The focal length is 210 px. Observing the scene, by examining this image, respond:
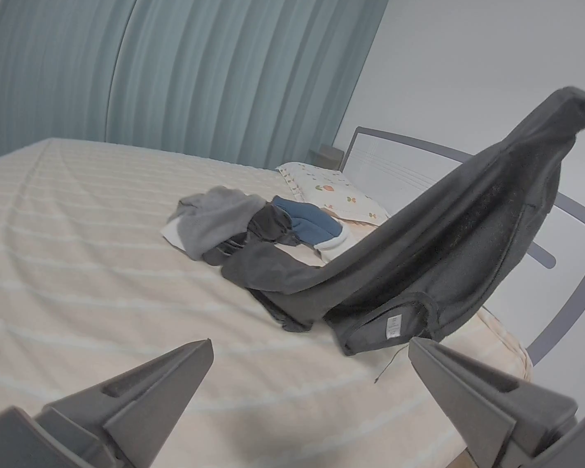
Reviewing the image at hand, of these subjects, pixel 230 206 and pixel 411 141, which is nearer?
pixel 230 206

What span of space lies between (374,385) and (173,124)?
5.533 feet

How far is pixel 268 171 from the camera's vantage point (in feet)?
4.256

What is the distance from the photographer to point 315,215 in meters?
0.570

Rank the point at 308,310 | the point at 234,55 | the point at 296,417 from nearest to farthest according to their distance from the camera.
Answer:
1. the point at 296,417
2. the point at 308,310
3. the point at 234,55

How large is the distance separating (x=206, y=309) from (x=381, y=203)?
0.989 meters

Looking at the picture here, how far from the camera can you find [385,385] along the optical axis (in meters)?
0.268

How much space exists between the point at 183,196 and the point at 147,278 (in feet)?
1.279

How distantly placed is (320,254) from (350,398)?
35.6cm

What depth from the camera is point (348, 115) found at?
59.36 inches

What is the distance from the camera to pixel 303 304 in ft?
0.971

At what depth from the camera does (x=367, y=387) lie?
261mm

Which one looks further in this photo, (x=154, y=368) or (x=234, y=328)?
(x=234, y=328)

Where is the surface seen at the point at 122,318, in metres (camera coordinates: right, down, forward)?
(-0.245, 0.118, 0.247)

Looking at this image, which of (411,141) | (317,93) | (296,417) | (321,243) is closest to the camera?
(296,417)

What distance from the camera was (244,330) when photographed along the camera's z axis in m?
0.304

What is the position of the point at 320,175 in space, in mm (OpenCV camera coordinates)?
(152, -322, 1153)

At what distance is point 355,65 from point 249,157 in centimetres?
110.8

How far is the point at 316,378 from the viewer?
0.262 m

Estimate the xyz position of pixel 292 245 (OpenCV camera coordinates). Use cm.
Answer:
(0.0, 3.0, 58.5)

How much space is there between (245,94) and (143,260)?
138.9 centimetres

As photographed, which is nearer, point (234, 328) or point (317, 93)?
point (234, 328)

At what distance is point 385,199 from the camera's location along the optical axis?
40.48 inches
